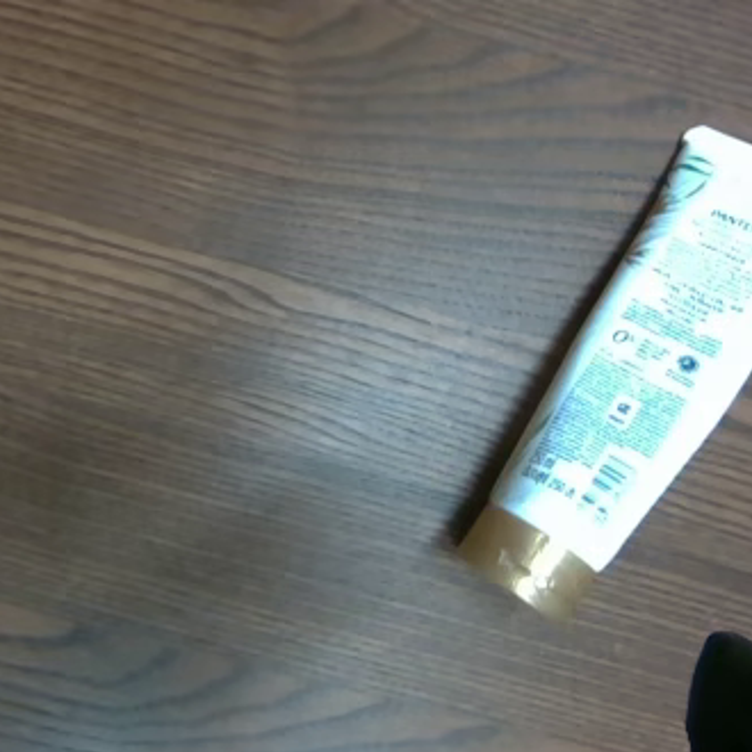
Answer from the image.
Q: Please check if the gold cap near (x=529, y=566)'s width goes beyond 3.9 centimeters. Write 1 for yes and 0 for no.
A: 0
Q: Tell me how far into the scene the gold cap near (x=529, y=566) sits, measured from the camera. Use cm. No need to be exact.
A: 27 centimeters.
Q: What's the physical length of the gold cap near (x=529, y=566)? Use cm. No need to be exact.
A: 5 centimeters.
